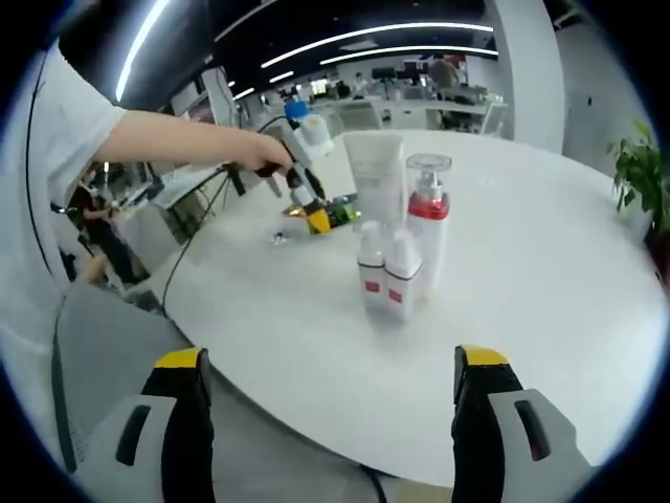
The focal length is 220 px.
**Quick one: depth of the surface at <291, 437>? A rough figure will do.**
Its depth is about 164 millimeters.

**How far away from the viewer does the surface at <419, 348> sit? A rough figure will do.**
Around 209 millimeters.

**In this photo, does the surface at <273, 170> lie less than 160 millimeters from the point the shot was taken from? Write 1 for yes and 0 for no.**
0

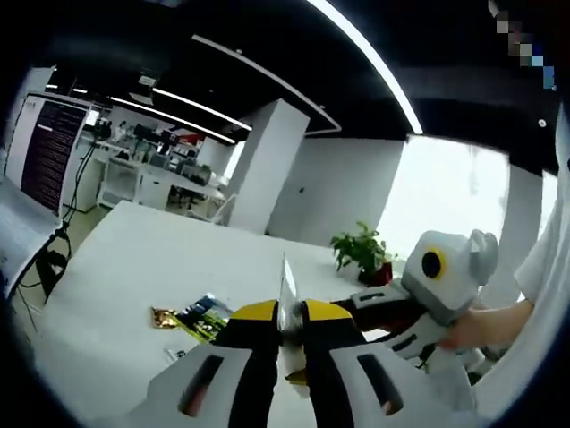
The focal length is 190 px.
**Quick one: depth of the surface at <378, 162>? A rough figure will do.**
Its depth is about 2664 millimeters.

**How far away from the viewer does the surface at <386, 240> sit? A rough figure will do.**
Around 2355 millimeters.

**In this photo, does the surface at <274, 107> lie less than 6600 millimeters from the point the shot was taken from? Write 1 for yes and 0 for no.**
1

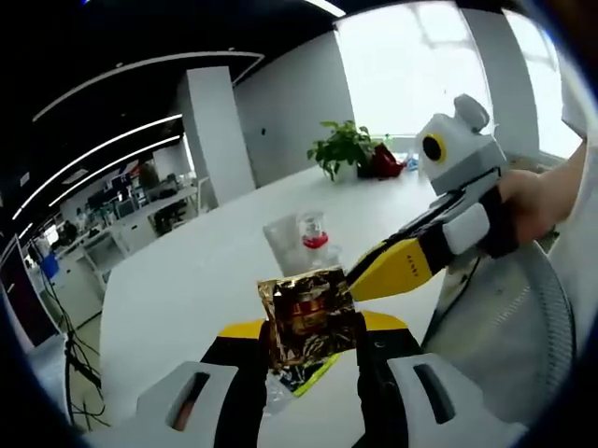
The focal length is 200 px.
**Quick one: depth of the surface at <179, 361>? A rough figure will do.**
Its depth is about 254 millimeters.

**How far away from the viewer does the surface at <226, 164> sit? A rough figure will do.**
Around 2745 millimeters.

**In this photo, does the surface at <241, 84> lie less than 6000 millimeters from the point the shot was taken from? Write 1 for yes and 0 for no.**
1

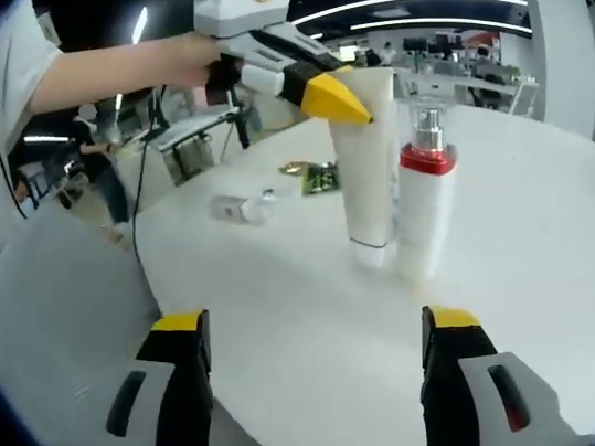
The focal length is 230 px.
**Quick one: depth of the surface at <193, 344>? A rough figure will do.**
Its depth is about 80 millimeters.

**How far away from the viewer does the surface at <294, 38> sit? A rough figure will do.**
Around 157 millimeters.

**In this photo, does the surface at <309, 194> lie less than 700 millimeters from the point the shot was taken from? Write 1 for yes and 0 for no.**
1

